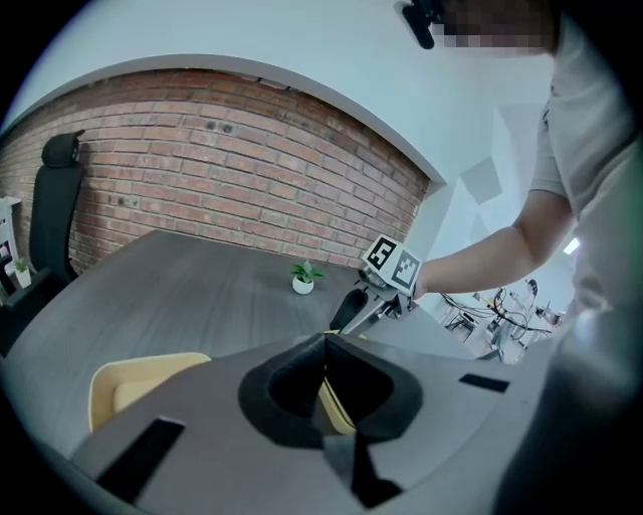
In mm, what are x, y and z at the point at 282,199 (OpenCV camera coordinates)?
(-159, -246, 594)

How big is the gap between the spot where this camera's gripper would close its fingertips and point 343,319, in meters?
0.18

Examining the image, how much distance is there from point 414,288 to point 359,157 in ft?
2.10

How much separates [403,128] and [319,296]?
0.76m

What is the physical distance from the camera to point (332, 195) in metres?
0.65

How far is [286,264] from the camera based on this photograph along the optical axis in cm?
60.5

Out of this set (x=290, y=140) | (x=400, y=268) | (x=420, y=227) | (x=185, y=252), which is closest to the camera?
(x=400, y=268)

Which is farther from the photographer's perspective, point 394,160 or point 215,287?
point 394,160

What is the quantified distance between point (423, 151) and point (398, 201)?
298 millimetres

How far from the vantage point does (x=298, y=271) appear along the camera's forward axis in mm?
425

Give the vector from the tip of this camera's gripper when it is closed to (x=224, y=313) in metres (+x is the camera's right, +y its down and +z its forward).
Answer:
(-0.210, 0.061, 0.165)

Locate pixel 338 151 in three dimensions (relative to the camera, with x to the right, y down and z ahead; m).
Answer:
(0.074, -0.469, 0.576)

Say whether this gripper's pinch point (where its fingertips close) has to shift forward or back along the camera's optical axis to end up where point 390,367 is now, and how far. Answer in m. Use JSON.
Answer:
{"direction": "back", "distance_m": 0.052}

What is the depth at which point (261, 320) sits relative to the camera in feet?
0.99

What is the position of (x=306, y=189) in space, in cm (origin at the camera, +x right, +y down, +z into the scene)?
(-6.0, -29.5, 60.7)

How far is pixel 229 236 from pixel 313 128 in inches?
22.64

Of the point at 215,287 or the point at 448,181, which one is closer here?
the point at 215,287

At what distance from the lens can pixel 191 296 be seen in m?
0.27

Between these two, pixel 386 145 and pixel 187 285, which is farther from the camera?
pixel 386 145

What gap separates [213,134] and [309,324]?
0.74 meters

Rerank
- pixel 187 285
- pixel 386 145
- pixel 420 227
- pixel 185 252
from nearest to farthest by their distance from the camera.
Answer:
1. pixel 187 285
2. pixel 185 252
3. pixel 386 145
4. pixel 420 227

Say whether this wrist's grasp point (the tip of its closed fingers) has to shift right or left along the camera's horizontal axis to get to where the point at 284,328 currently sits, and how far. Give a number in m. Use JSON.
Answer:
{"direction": "left", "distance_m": 0.086}

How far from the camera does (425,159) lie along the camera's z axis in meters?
0.57

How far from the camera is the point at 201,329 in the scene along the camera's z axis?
21.8 cm

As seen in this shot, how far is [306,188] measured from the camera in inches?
23.86

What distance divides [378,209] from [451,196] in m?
0.43

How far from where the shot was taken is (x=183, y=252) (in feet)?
1.29
